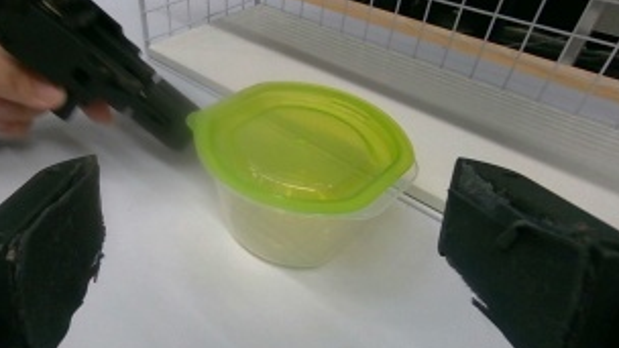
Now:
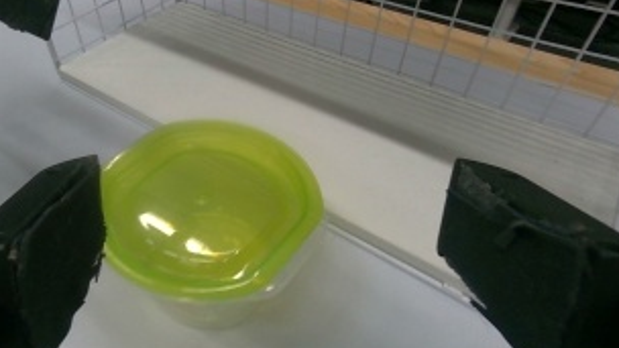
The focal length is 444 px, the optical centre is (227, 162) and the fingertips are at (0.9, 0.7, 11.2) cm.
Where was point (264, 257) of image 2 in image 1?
[358, 190]
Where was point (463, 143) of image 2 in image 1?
[539, 140]
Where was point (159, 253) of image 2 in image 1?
[260, 177]
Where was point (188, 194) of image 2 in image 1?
[283, 139]
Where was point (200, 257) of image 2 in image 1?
[295, 184]
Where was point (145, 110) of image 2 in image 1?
[228, 86]
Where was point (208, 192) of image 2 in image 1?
[302, 139]
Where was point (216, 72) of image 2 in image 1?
[295, 62]
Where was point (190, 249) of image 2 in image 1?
[285, 177]
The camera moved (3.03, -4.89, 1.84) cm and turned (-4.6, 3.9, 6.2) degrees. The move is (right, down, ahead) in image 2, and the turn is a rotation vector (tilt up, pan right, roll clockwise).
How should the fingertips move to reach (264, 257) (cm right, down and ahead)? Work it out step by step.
Match in image 1: (358, 190)
Lens distortion: small
With the camera's turn undone = (358, 190) rotated by (4.6, -3.9, -6.2) degrees = (326, 142)
Parallax in y = 142 - 257 = -115 px
Pixels from centre = 142 - 162 = -20 px
Depth = (focal length * move down - pixels from centre * move ahead) / parallax = (444 * (-4.89) - (-20) * 1.84) / (-115) = (-2171.16 - (-36.8)) / (-115) = -2134.36 / (-115) = 18.6 cm
Right of the camera = (x - centre x) * depth / focal length = (264 - 227) * 18.6 / 444 = 1.6 cm
Down from the camera = (y - centre y) * depth / focal length = (257 - 162) * 18.6 / 444 = 4.0 cm
From the fingertips = (right, down, depth) - fingertips = (1.6, 4.0, 18.6) - (0.9, 0.7, 11.2) = (0.7, 3.3, 7.4) cm
Would the fingertips close on that exact spot? no
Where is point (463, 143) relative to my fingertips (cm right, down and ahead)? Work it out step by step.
Match in image 1: (539, 140)
Lens distortion: small
With the camera's turn undone = (539, 140) rotated by (4.6, -3.9, -6.2) degrees = (493, 75)
Parallax in y = 75 - 143 = -68 px
Pixels from centre = 75 - 162 = -87 px
Depth = (focal length * move down - pixels from centre * move ahead) / parallax = (444 * (-4.89) - (-87) * 1.84) / (-68) = (-2171.16 - (-160.08)) / (-68) = -2011.08 / (-68) = 29.6 cm
Right of the camera = (x - centre x) * depth / focal length = (463 - 227) * 29.6 / 444 = 15.7 cm
Down from the camera = (y - centre y) * depth / focal length = (143 - 162) * 29.6 / 444 = -1.3 cm
From the fingertips = (right, down, depth) - fingertips = (15.7, -1.3, 29.6) - (0.9, 0.7, 11.2) = (14.8, -2.0, 18.4) cm
Would the fingertips close on that exact spot? no
